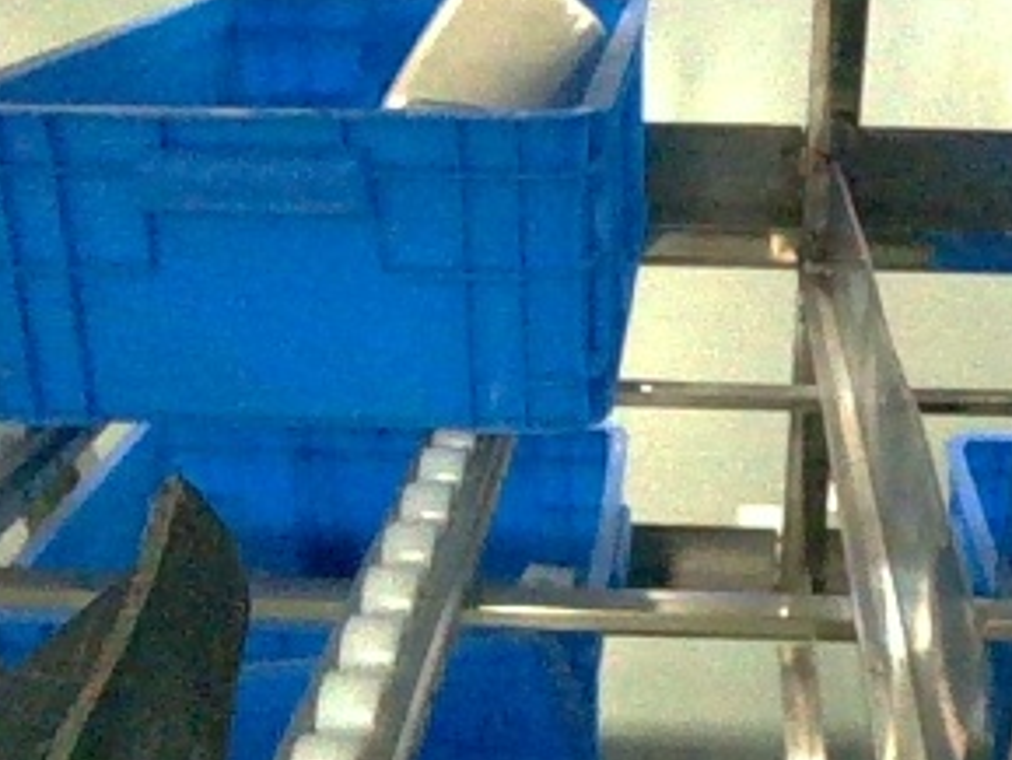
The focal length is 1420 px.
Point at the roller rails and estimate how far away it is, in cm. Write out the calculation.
Position in the image: (376, 656)
Edges: (326, 652), (430, 695)
Size in the image = √((430 - 326)² + (695 - 652)²) = 113 px
Actual size ≈ 4.3 cm
Distance from the camera = focal length × actual size / size in the image = 1420 × 4.3 / 113 = 54.0 cm
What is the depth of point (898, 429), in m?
0.688
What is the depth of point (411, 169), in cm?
64.5
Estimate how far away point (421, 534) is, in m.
0.620
